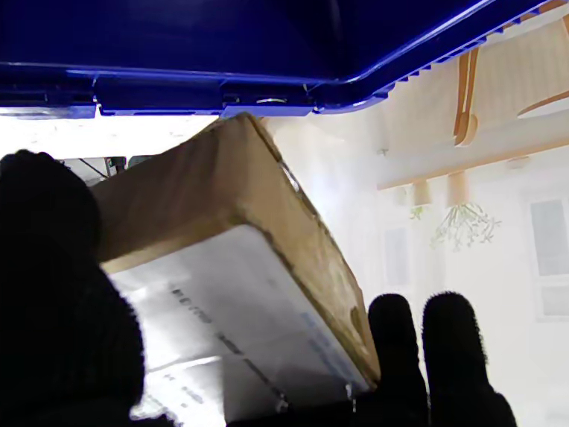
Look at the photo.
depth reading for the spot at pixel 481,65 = 59 cm
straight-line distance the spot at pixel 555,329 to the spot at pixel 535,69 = 34 cm
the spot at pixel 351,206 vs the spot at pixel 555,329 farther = the spot at pixel 351,206
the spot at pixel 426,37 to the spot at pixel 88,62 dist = 18 cm
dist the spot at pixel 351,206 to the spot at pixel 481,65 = 29 cm
